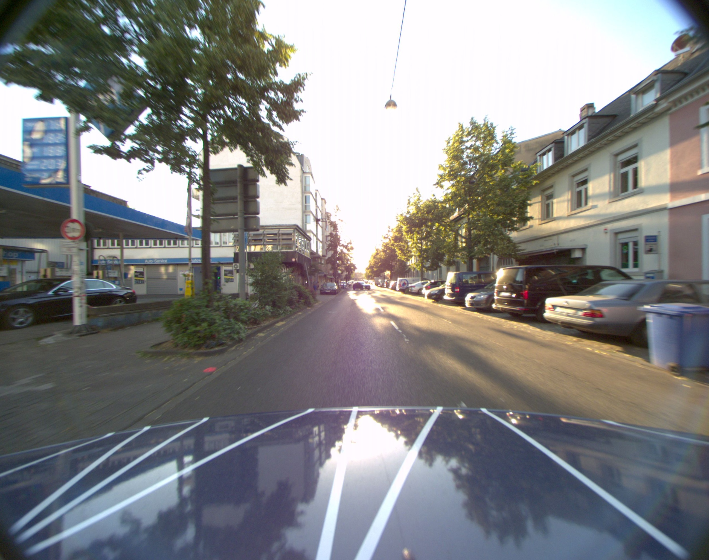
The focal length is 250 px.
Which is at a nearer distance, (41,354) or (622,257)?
(41,354)

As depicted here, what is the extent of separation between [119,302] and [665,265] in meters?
22.0

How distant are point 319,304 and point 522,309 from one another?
12.5 metres

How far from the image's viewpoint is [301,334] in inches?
312

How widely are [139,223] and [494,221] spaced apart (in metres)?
18.7

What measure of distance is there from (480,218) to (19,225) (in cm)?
2362

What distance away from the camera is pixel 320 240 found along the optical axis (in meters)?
43.0

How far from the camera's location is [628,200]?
444 inches

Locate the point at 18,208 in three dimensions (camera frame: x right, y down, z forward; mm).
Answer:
(-11990, -2624, 8844)

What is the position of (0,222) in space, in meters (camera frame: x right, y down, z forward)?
(-15.31, -2.59, 10.73)

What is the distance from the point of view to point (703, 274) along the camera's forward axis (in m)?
8.85

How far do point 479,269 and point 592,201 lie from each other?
514 inches

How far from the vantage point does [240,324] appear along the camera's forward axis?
6899mm

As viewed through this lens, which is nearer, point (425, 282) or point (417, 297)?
point (417, 297)

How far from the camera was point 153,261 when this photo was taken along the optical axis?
1013 inches

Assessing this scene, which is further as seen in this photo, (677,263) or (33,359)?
(677,263)

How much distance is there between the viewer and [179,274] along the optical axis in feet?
86.6

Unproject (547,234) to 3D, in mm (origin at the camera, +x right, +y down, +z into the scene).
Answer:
(12364, -3141, 16093)

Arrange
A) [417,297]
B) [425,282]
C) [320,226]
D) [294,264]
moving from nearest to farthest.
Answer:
[417,297], [425,282], [294,264], [320,226]

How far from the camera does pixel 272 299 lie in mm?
9684

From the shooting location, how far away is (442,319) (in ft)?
34.3

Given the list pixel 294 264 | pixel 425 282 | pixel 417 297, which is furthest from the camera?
pixel 294 264

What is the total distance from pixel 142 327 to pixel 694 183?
2026cm
